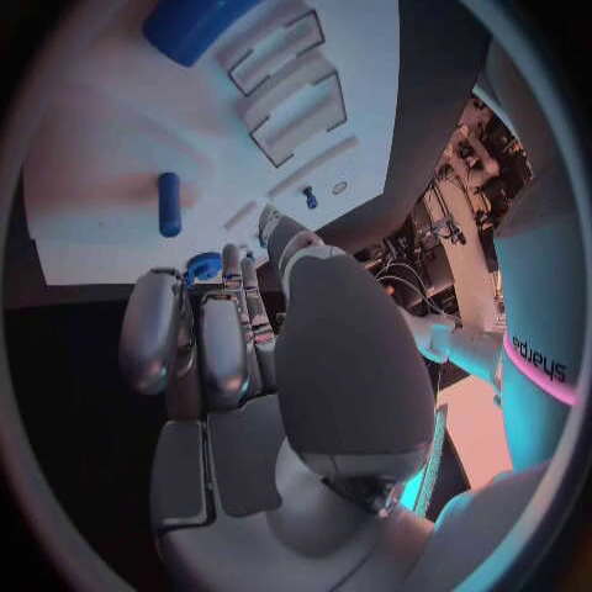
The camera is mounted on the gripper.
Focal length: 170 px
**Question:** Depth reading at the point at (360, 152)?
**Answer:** 15.8 cm

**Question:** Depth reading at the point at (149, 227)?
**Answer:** 12.4 cm

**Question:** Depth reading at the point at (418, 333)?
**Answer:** 40.7 cm

